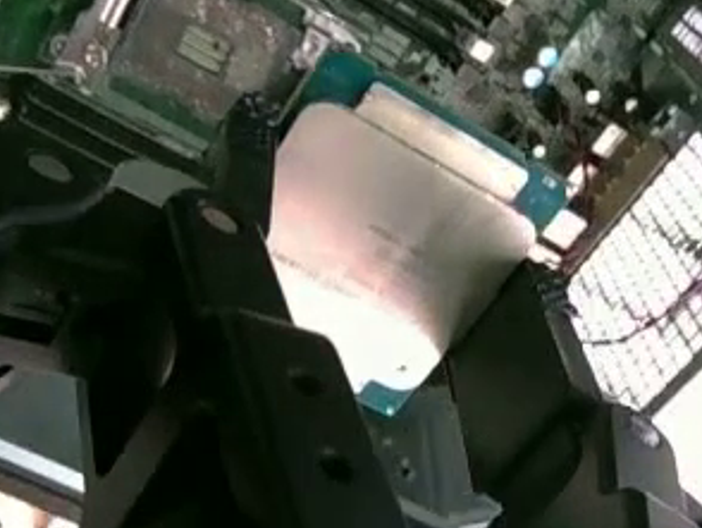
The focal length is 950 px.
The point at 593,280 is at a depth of 35.6 cm.
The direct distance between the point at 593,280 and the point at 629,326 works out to 4.3 cm.
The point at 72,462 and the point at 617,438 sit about 20.3 cm from each other.
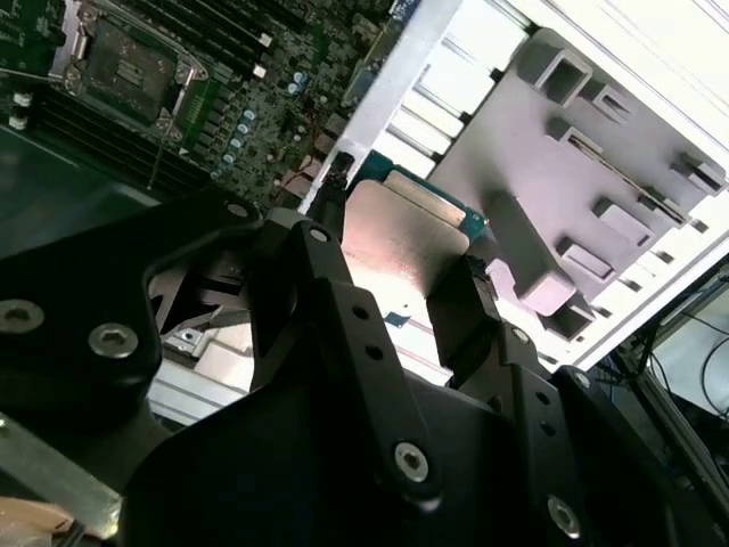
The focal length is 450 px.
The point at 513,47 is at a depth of 34.5 cm.
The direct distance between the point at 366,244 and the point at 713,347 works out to 166.8 cm.
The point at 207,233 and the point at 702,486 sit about 139.7 cm from each other.
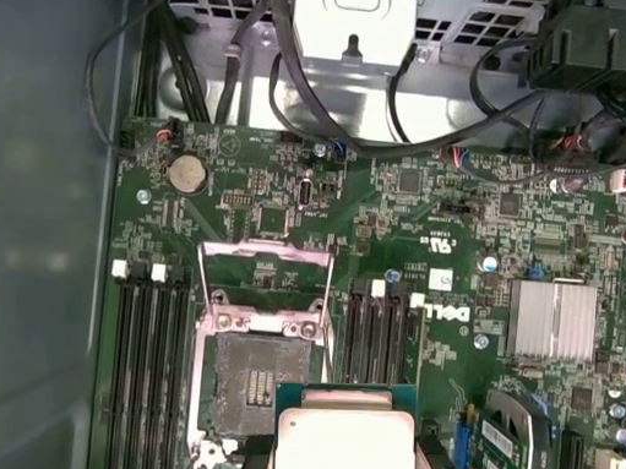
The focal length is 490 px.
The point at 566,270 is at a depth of 27.4 cm.
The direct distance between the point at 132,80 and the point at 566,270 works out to 27.1 cm.
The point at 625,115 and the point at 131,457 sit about 30.0 cm from each other.
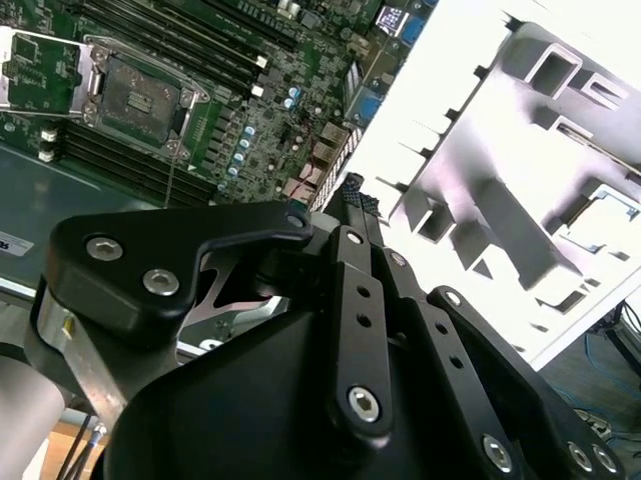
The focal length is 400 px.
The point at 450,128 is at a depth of 34.8 cm.
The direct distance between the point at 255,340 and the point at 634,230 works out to 46.4 cm.
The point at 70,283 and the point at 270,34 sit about 27.9 cm from each other.
